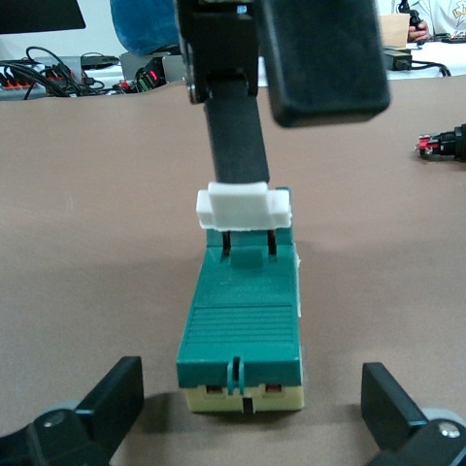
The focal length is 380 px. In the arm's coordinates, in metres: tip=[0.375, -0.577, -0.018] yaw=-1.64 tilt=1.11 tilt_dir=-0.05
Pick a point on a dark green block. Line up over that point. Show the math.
Dark green block: pixel (241, 320)
Going straight down, the gripper lands at: (253, 379)
Error right in the picture: about -0.001 m
Error up in the picture: about -0.004 m
Picture right, in the arm's axes = (cos(yaw), sin(yaw)) = (cos(-1.64), sin(-1.64)) = (-0.069, -0.998)
Picture up, in the arm's axes = (-sin(yaw), cos(yaw)) = (0.998, -0.069)
Move = error right * picture right + error up * picture up = -0.001 * (-0.069, -0.998) + (-0.004) * (0.998, -0.069) = (-0.004, 0.001) m
New position = tip + move = (0.375, -0.577) + (-0.004, 0.001) = (0.371, -0.576) m
Length of the move = sqrt((-0.004)^2 + 0.001^2) = 0.004 m
Lined up before moving (within 0.02 m)? 0.004 < 0.02, so yes
